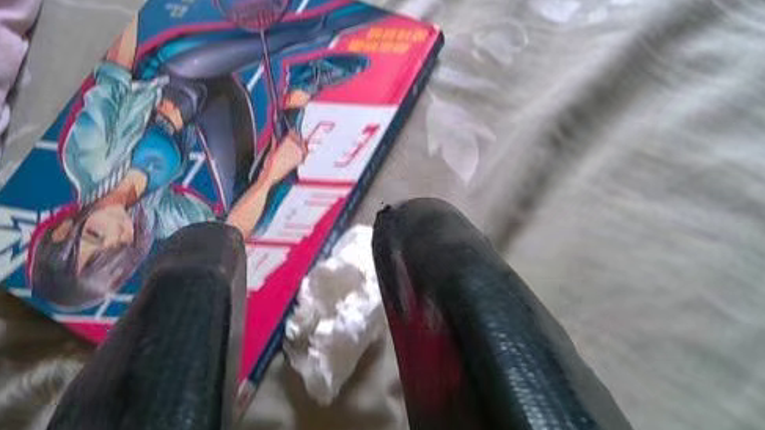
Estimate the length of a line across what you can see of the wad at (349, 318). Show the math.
Real size ≈ 3.6 cm
Edges: (301, 283), (378, 340)
Size in pixels = √((378 - 301)² + (340 - 283)²) = 96 px
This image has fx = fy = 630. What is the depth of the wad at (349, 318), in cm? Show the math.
Depth = focal length × real size / size in pixels = 630 × 3.6 / 96 = 23.6 cm
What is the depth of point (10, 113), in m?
0.291
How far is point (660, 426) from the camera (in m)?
0.225
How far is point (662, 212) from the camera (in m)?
0.256
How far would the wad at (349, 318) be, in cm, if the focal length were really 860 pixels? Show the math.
Depth = focal length × real size / size in pixels = 860 × 3.6 / 96 = 32.2 cm
